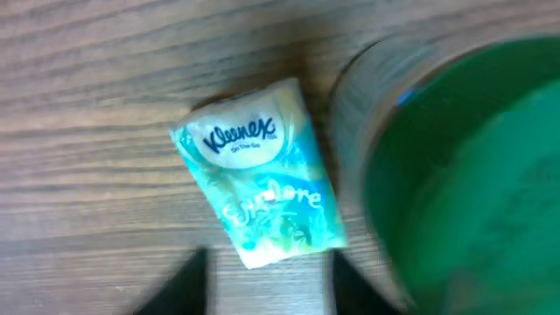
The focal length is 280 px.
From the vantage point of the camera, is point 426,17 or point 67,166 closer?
point 426,17

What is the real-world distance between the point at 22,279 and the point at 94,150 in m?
0.12

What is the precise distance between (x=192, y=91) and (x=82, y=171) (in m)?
0.07

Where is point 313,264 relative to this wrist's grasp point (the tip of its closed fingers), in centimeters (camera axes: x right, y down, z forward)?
(2.2, 2.9, 7.3)

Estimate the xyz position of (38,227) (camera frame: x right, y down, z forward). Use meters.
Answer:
(-0.137, 0.041, 0.161)

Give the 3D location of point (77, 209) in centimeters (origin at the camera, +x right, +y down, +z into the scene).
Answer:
(-11.0, 2.9, 15.5)

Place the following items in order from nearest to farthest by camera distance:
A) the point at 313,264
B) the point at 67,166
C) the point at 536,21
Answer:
1. the point at 536,21
2. the point at 67,166
3. the point at 313,264

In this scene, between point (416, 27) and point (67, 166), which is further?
point (67, 166)

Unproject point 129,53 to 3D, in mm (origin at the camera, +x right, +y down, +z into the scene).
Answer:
(-63, -44, 120)

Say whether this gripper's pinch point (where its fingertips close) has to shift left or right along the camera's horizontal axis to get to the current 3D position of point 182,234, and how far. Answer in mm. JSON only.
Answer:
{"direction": "left", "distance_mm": 54}

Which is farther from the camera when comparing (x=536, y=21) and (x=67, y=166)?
(x=67, y=166)

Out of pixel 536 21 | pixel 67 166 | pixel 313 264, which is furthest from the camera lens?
pixel 313 264

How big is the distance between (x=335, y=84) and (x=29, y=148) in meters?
0.15

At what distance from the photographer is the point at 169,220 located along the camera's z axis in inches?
6.16

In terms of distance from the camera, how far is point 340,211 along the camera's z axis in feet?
0.50

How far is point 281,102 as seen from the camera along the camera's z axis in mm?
102

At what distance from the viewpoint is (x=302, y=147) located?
10.6 centimetres

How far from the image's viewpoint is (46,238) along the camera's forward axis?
16.4 centimetres

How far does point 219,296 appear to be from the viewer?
0.18 meters

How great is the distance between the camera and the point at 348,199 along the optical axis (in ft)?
0.48

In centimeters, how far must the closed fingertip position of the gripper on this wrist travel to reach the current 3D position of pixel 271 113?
5.1

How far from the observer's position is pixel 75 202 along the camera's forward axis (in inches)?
6.03

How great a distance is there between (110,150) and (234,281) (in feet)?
0.34

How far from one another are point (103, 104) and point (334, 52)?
0.11m

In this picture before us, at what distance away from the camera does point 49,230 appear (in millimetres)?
162

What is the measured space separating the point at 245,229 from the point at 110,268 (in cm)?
11.1

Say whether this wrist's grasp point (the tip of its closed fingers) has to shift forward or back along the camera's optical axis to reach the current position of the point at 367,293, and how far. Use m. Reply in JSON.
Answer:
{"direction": "back", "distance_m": 0.032}
